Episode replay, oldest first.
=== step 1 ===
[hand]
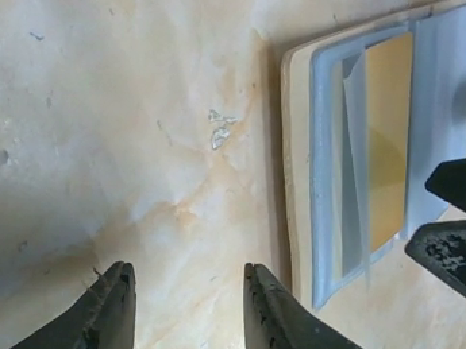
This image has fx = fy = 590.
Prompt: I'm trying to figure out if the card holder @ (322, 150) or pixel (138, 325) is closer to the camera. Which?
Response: pixel (138, 325)

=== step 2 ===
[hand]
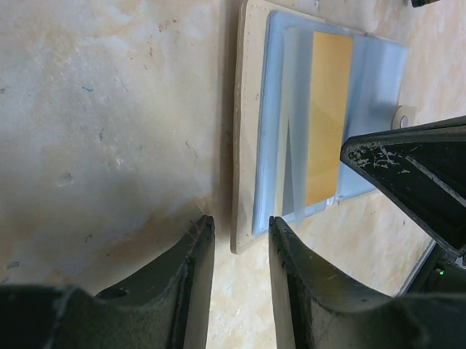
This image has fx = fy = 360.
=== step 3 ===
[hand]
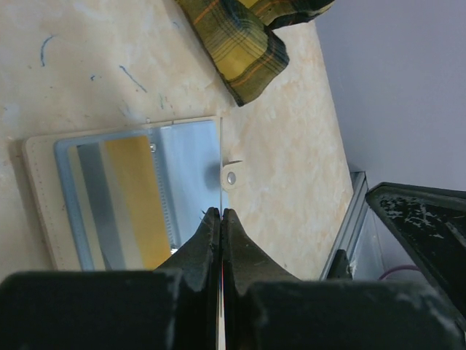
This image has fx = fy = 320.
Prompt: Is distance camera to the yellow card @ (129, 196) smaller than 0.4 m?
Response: yes

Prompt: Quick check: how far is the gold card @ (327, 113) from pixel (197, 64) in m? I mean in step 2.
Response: approx. 0.084 m

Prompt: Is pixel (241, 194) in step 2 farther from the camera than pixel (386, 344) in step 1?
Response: no

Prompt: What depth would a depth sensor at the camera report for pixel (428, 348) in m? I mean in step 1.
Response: approx. 0.344 m

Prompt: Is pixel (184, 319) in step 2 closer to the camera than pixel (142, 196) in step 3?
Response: yes

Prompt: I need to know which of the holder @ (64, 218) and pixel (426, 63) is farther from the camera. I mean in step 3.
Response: pixel (426, 63)

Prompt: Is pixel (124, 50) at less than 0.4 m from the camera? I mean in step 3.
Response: yes

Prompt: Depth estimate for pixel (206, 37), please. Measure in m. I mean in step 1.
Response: approx. 0.162 m

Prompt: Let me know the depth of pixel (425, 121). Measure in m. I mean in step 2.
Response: approx. 0.311 m

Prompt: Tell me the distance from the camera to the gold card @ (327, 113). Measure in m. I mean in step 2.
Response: approx. 0.187 m

